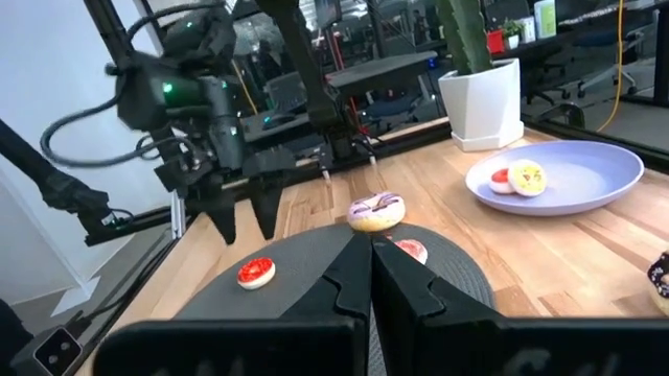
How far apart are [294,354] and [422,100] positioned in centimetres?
319.6

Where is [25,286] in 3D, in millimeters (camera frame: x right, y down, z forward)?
(-2388, 737, 2557)

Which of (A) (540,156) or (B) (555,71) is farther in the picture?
(B) (555,71)

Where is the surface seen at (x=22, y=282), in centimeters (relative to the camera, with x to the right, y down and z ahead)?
(-239.6, 70.1, 254.0)

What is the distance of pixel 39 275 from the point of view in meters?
2.532

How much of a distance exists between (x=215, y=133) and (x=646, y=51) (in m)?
4.349

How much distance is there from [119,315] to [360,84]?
0.957 meters

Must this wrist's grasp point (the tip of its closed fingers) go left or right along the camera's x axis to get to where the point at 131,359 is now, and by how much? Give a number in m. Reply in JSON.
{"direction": "left", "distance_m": 0.033}

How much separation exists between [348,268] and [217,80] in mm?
385

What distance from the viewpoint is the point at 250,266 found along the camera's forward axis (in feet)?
1.451

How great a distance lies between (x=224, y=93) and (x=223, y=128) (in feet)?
0.151

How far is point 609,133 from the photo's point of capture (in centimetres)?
247.6

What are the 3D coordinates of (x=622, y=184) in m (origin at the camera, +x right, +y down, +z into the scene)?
(0.319, -0.006, 0.382)

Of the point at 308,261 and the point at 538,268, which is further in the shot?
the point at 308,261

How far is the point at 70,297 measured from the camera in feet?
8.379

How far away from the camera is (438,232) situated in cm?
42.8

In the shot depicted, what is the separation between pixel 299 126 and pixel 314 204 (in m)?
0.564

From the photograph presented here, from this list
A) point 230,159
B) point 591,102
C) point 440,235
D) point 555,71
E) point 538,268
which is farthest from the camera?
point 555,71

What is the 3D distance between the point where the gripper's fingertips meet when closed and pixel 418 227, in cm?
35.1

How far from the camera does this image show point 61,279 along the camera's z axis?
256.2cm

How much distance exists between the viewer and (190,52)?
369 millimetres

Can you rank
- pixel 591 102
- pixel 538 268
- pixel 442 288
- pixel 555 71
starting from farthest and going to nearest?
pixel 555 71, pixel 591 102, pixel 538 268, pixel 442 288

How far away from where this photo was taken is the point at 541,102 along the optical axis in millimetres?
3430

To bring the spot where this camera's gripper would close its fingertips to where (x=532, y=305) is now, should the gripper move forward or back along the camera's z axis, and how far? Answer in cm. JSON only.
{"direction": "forward", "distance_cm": 17.9}

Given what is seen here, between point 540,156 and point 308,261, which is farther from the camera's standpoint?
point 540,156

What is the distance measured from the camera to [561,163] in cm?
48.3

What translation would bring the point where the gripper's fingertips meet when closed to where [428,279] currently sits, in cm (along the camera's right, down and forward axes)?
(0.8, 0.1, -3.6)
